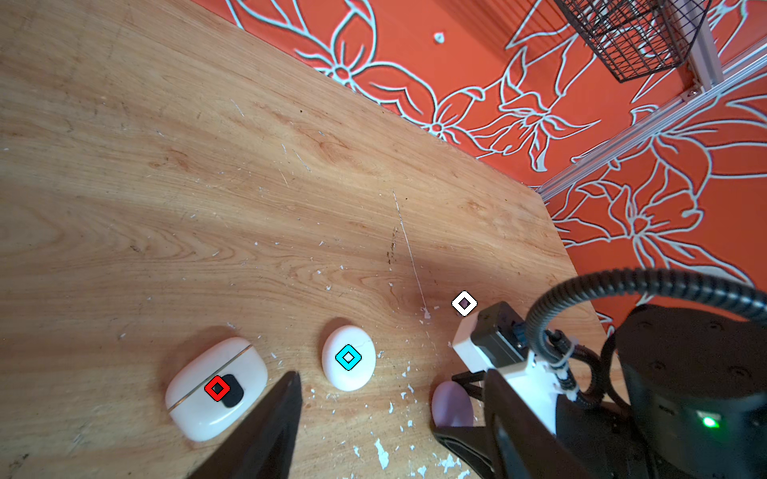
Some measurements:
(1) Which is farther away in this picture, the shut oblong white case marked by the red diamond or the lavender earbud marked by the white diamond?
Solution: The lavender earbud
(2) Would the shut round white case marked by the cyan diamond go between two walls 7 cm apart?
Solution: Yes
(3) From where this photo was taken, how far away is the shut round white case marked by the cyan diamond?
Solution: 23.0 cm
